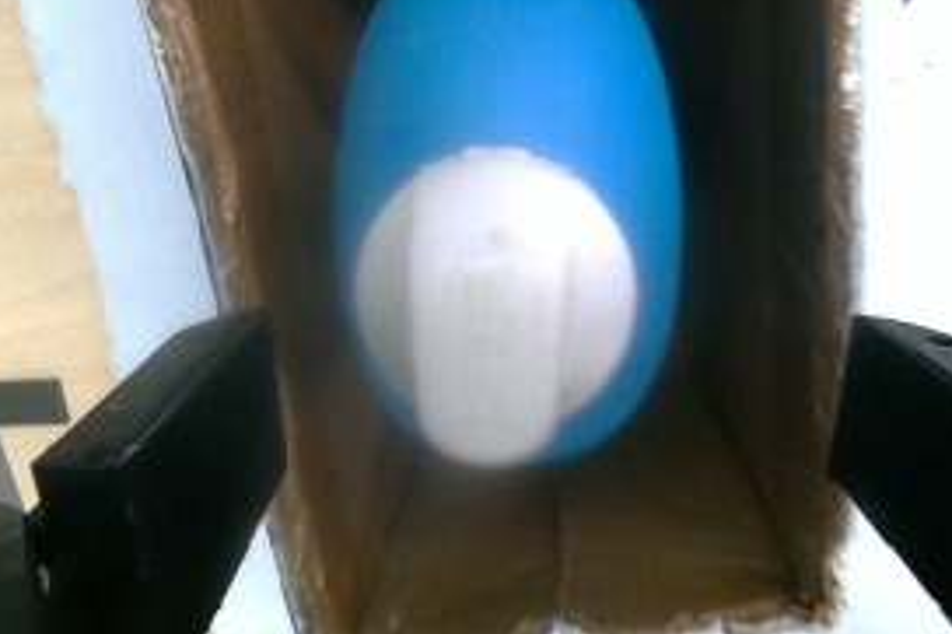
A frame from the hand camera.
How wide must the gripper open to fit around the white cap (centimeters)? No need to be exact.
3
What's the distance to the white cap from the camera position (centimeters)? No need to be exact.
8
